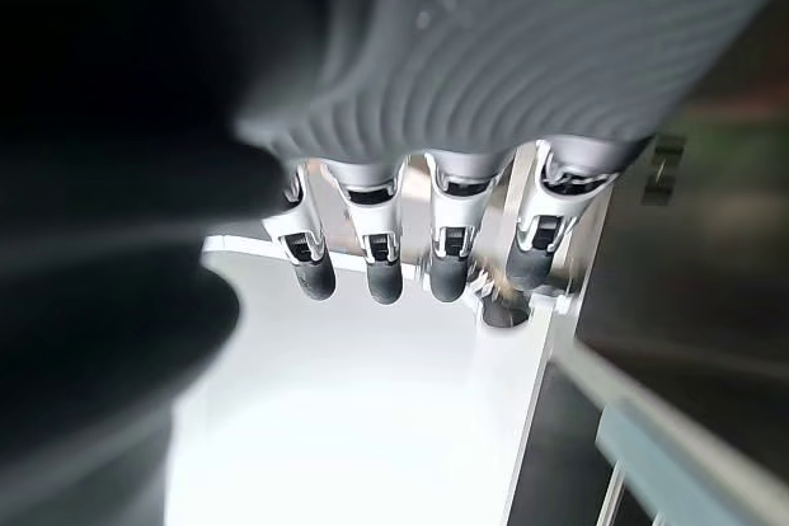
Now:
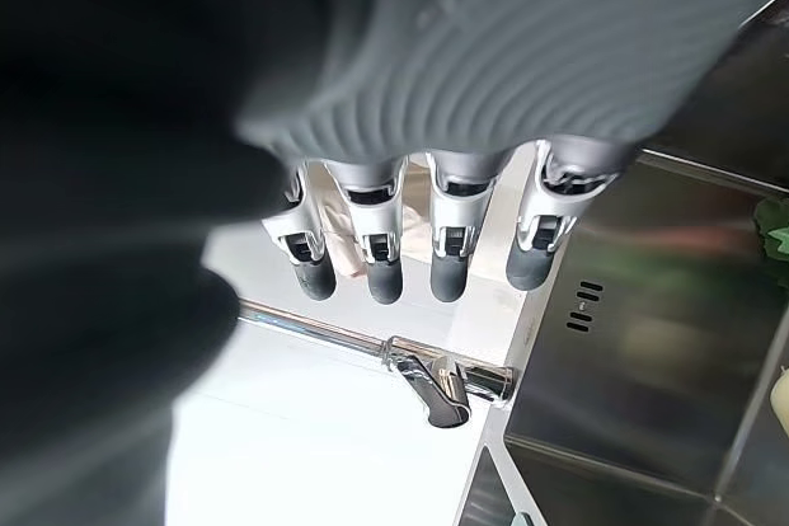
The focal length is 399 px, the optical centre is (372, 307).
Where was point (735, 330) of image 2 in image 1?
out of view
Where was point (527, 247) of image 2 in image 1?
on the gripper
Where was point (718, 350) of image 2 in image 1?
out of view
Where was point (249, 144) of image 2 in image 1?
on the gripper
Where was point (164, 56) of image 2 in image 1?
on the gripper
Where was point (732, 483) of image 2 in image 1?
out of view
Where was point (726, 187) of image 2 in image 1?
out of view
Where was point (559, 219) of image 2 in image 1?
on the gripper
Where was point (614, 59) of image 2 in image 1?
on the gripper
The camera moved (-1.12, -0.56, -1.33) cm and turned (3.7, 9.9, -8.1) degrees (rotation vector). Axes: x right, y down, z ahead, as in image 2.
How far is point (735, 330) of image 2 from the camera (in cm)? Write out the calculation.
In image 1: out of view, so can't triangulate
Depth by eye ≈ 36.7 cm
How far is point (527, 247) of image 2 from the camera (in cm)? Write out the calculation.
In image 1: it moves with the camera, so can't triangulate
Depth by eye ≈ 14.4 cm
